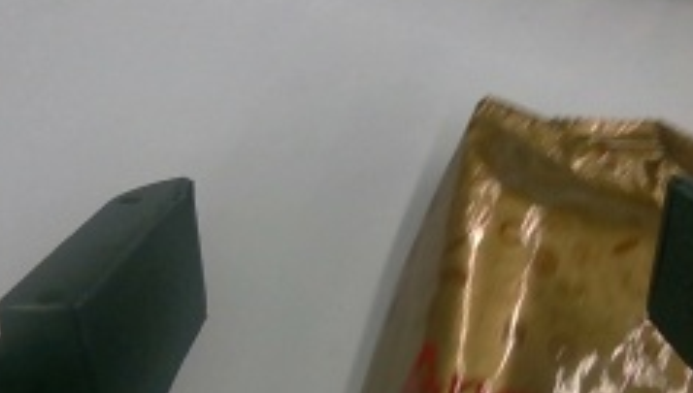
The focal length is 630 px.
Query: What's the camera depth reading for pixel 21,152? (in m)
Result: 0.199 metres
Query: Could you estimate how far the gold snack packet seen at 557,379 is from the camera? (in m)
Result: 0.115 metres
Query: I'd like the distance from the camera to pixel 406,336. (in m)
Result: 0.133 metres
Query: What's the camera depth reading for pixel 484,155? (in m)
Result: 0.139 metres
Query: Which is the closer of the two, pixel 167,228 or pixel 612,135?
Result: pixel 167,228
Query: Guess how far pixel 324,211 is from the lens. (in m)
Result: 0.180 metres
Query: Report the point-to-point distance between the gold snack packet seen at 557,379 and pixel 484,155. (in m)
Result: 0.051 metres
